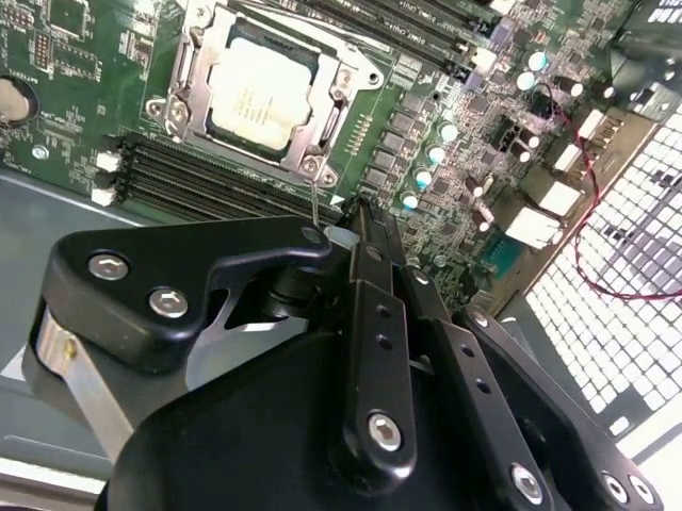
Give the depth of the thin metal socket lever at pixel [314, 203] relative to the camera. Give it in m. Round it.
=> From the lens, the thin metal socket lever at pixel [314, 203] is about 0.24 metres away.
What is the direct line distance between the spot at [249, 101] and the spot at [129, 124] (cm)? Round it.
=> The distance of the spot at [249, 101] from the spot at [129, 124] is about 7 centimetres.
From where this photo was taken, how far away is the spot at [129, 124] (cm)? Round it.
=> The camera sees the spot at [129, 124] at a depth of 22 centimetres.
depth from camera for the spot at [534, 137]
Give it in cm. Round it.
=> The spot at [534, 137] is at a depth of 21 centimetres.
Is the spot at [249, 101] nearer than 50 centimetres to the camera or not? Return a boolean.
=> True
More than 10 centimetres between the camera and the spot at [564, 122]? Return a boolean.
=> True
